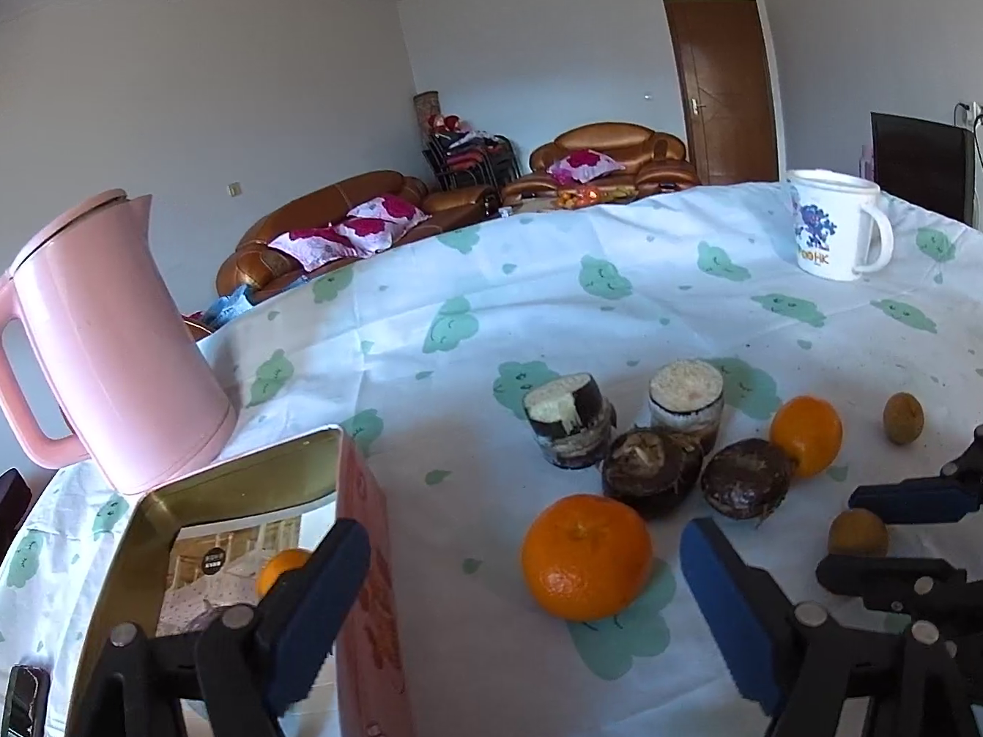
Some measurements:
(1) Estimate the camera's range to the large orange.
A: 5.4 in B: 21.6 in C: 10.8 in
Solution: A
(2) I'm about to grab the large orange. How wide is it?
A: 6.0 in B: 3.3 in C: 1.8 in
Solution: C
